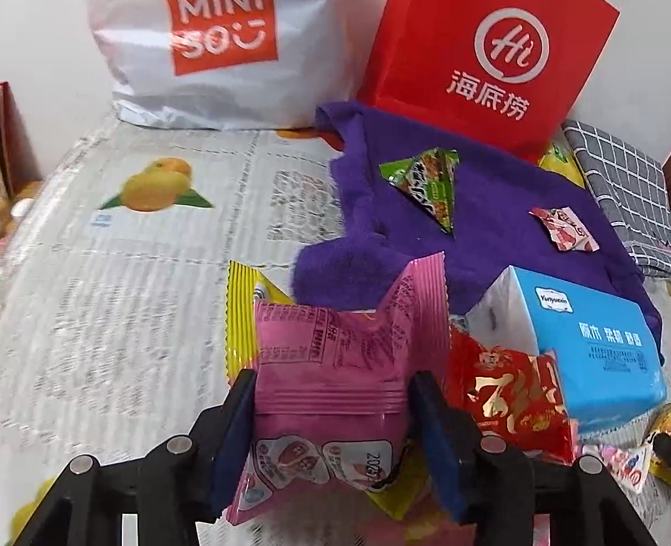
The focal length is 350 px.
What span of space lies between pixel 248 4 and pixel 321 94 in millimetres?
114

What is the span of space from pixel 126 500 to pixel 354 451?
0.064 metres

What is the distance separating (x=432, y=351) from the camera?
12.4 centimetres

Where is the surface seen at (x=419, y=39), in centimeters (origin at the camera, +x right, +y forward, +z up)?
(7.8, 26.6, 21.9)

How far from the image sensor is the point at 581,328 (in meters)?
0.158

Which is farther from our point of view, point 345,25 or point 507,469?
point 345,25

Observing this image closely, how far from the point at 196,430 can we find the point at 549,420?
0.108 m

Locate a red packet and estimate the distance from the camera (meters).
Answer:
(510,400), 0.100 meters

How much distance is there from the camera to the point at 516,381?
0.336 feet

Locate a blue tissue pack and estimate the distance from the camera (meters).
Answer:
(595, 349), 0.152 meters

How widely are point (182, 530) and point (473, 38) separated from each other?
380mm

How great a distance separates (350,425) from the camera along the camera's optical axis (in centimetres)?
9.3

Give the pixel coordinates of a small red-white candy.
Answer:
(564, 230)

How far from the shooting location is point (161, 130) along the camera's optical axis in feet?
0.927

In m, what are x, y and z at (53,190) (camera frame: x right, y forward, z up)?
(-0.229, 0.208, 0.070)

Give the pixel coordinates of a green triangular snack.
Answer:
[428,180]

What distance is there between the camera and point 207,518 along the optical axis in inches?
2.29

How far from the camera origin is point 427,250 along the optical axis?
0.246 m

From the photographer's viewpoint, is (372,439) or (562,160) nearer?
(372,439)

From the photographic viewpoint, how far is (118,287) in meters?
0.175

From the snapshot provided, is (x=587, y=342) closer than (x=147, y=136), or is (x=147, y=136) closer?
(x=587, y=342)

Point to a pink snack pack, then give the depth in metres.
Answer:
(334,366), 0.102 metres
